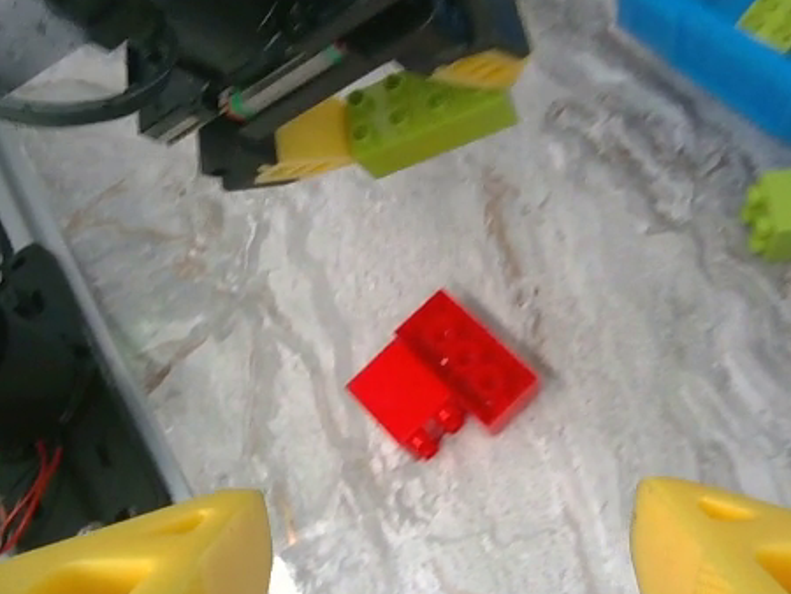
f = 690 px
When the wrist drifts right in the image from above the red lego at (x=443, y=375), is it going toward or away from the small yellow-green lego at (x=783, y=211)?
toward

If I drag the red lego at (x=443, y=375) straight toward the small yellow-green lego at (x=783, y=211), which way does it move in the image, right or left?
right

If pixel rows were numbered from the bottom of the photo upward, which of the small yellow-green lego at (x=783, y=211) or the red lego at (x=443, y=375) would sit on a lower-numbered row?
the red lego

